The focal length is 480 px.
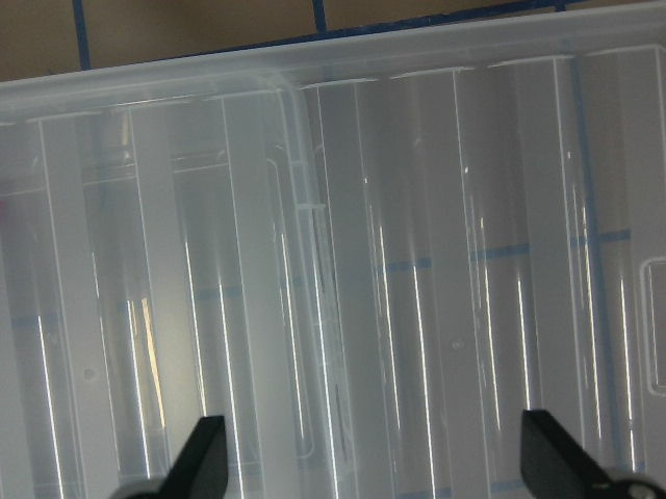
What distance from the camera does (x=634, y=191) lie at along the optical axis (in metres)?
0.476

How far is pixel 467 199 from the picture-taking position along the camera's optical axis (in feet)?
1.580

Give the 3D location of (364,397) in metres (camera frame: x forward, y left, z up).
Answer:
(0.493, -0.026, -0.156)

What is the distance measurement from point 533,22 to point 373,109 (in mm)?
197

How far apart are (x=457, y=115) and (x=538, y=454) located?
0.397 m

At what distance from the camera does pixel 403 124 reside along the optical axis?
18.88 inches

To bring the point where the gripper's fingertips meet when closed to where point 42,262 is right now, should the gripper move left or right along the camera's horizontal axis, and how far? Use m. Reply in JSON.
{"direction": "left", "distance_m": 0.316}

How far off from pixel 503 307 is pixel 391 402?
5.88 inches

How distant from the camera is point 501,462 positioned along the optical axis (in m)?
0.493

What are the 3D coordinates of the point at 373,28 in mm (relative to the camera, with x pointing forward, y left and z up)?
(479, -34, 217)

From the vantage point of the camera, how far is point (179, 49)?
48.8cm

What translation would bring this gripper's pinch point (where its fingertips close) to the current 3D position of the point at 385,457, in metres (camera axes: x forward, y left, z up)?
(0.336, -0.037, -0.159)

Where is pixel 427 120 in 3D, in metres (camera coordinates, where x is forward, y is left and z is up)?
(0.479, -0.087, 0.126)

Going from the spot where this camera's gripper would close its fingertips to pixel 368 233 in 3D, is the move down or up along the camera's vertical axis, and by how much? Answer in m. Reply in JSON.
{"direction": "up", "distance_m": 0.073}

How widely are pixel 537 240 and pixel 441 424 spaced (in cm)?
21.1

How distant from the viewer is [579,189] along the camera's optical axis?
1.568ft

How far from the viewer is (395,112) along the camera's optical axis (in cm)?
47.9

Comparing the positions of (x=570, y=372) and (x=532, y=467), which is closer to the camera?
(x=532, y=467)

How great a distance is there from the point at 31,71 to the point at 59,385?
1.079 feet

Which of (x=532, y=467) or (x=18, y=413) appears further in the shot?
(x=18, y=413)

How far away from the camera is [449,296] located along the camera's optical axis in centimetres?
48.7

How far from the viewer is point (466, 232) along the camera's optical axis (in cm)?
48.3

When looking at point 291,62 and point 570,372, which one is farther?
point 570,372

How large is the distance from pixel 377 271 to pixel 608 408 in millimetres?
273

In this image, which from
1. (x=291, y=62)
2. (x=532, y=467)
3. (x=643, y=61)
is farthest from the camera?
(x=643, y=61)

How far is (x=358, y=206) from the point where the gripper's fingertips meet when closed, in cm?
34.0

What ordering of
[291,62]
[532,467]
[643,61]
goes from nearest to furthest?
[532,467]
[291,62]
[643,61]
